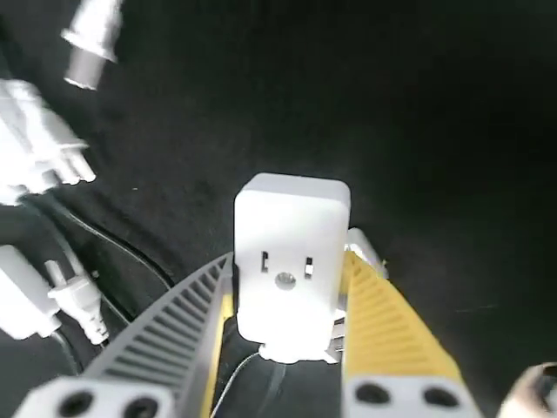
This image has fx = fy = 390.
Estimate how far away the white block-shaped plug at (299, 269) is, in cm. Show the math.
Physical size ~ 3.2 cm
Edge pixels: (235, 263), (340, 274)
Size in pixels = sqrt((340 - 235)**2 + (274 - 263)**2) = 106 px
Distance = focal length * physical size / size in pixels = 390 * 3.2 / 106 = 11.8 cm
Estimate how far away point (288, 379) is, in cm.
21.5
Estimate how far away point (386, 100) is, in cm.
16.4
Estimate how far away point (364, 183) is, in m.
0.176
